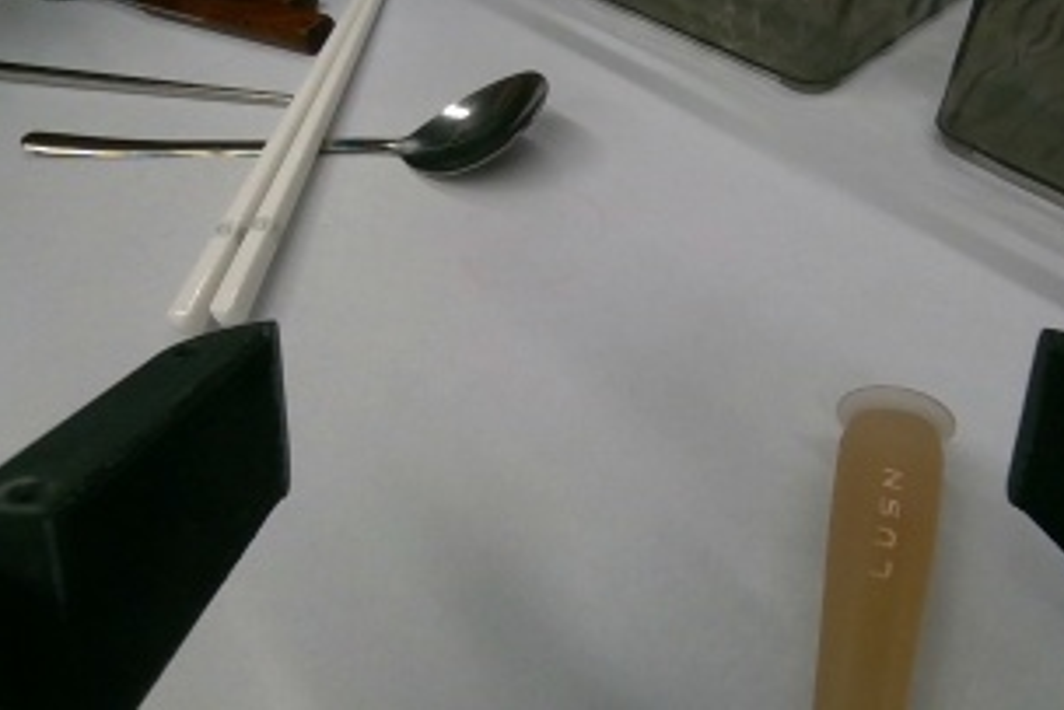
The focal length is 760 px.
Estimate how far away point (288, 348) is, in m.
0.185
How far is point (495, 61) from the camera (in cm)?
26.3
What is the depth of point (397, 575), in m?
0.143
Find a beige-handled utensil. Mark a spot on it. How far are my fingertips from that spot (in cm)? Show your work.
Where the fingertips would meet: pixel (630, 334), depth ≈ 11.2 cm
Beige-handled utensil: pixel (883, 554), depth ≈ 12.3 cm
Forward = object depth - fingertip depth = 12.3 - 11.2 = 1.1 cm
Right of the fingertips ≈ 4.2 cm
Down from the fingertips ≈ 3.6 cm
Distance = √(forward² + right² + down²) = √(1.1² + 4.2² + 3.6²) = 5.6 cm
